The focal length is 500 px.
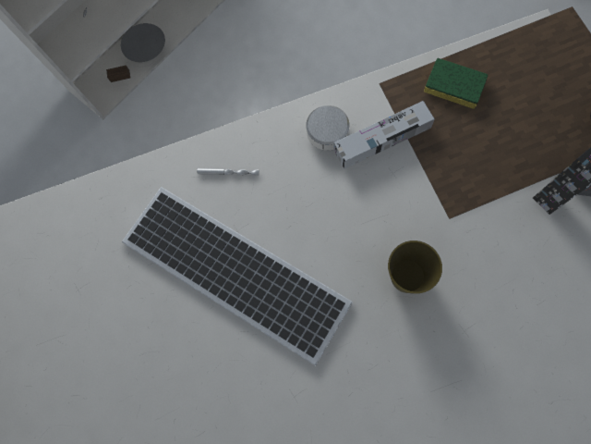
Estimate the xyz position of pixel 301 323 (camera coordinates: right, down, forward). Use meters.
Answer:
(0.011, 0.180, 0.898)

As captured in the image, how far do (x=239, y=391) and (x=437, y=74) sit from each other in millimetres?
713

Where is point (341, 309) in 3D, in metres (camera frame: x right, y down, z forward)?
(0.081, 0.156, 0.899)

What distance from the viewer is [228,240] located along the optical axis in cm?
95.3

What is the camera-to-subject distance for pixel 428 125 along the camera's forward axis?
0.978 metres

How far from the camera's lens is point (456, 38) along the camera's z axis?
2058mm

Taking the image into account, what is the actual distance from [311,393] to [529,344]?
1.278 ft

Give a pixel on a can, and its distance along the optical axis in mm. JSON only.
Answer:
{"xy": [327, 127], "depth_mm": 981}

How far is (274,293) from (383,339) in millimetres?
211

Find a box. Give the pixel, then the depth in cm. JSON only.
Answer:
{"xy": [573, 179], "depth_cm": 80.8}

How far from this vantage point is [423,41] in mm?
2066

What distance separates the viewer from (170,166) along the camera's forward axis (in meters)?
1.021

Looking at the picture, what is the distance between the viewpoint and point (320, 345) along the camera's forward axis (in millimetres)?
886

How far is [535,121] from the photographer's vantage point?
3.239 ft

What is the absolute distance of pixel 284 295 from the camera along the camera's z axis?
35.97 inches

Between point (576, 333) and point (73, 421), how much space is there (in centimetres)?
89.6
